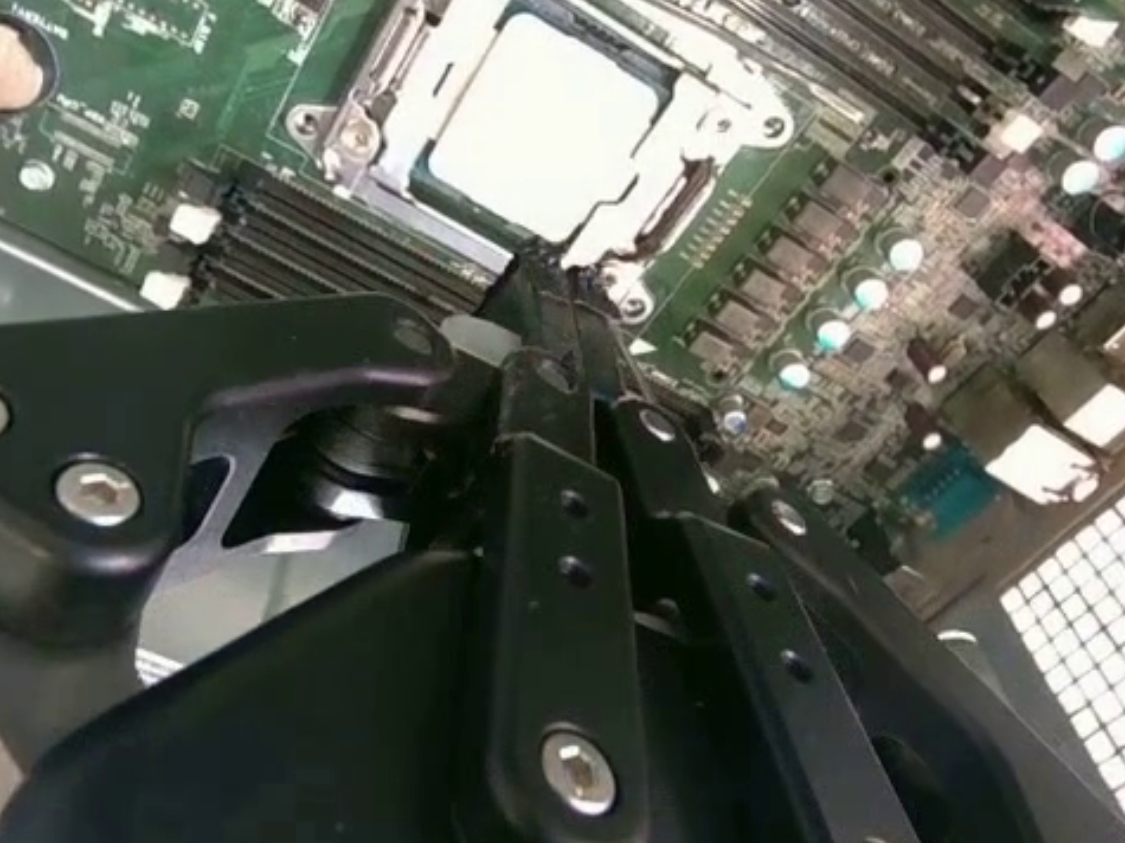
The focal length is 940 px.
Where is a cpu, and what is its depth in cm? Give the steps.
Position in the image: (545, 121)
Edges: (499, 214), (597, 52)
Apparent size = √((597 − 499)² + (214 − 52)²) = 189 px
Real size ≈ 4.3 cm
Depth = focal length × real size / apparent size = 940 × 4.3 / 189 = 21.4 cm
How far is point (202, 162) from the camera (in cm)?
22.7
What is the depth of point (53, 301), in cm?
23.0
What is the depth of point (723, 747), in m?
0.078
